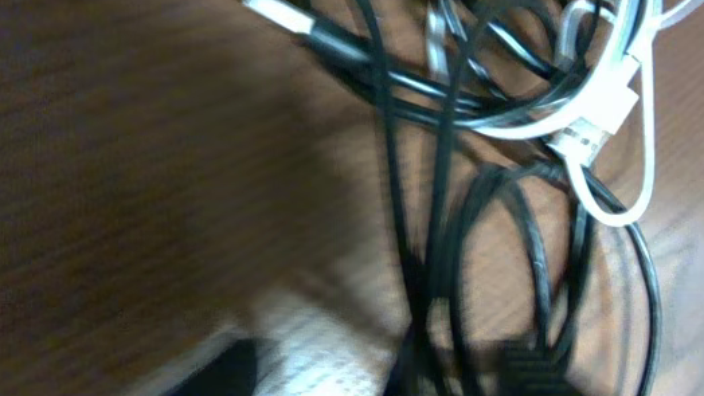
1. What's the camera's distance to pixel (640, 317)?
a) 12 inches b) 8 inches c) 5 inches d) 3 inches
b
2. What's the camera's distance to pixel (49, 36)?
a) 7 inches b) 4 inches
b
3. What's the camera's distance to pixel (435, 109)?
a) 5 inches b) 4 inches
a
